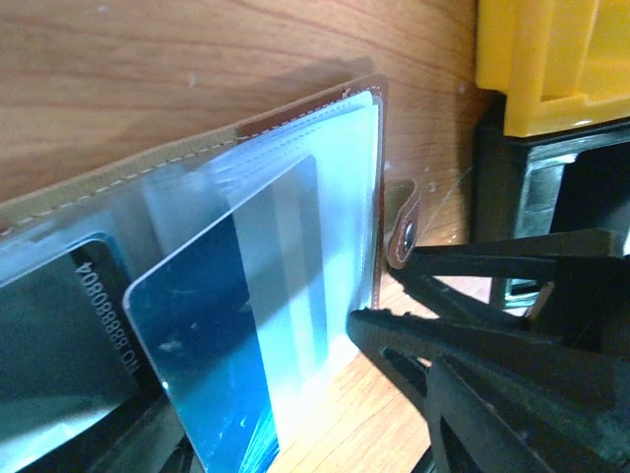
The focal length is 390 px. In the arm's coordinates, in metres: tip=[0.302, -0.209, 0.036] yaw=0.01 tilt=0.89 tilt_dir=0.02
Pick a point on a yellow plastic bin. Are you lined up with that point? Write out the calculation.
Yellow plastic bin: pixel (556, 54)
Going straight down, the gripper lands at: (270, 350)
Gap right in the image ≈ 0.122 m
Gap up in the image ≈ 0.073 m
Image right, in the arm's axes = (cos(yaw), sin(yaw)) = (cos(0.01), sin(0.01)) = (1.000, 0.010)
Image up, in the arm's axes = (-sin(yaw), cos(yaw)) = (-0.010, 1.000)
Move = gap right · image right + gap up · image up = 0.122 · (1.000, 0.010) + 0.073 · (-0.010, 1.000) = (0.121, 0.074) m
Goal = tip + move = (0.302, -0.209) + (0.121, 0.074) = (0.423, -0.135) m
Length of the move = √(0.121² + 0.074²) = 0.142 m
Lined up (within 0.02 m)? 0.142 ≥ 0.02, so no
